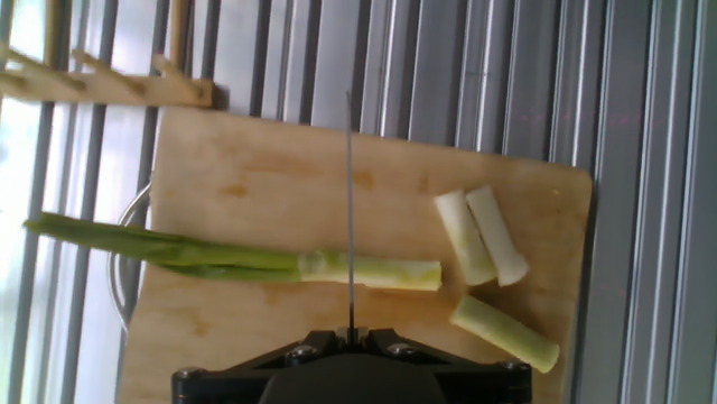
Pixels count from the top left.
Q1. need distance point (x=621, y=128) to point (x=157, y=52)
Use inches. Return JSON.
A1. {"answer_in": 14.9}

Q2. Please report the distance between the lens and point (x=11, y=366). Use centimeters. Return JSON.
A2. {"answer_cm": 38.6}

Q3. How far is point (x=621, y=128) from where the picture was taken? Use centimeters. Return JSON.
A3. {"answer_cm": 41.6}

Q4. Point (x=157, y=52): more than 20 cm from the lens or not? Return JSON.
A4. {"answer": true}

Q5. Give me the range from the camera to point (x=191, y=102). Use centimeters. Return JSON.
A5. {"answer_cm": 38.9}

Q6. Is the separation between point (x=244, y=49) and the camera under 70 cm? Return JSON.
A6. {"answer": true}

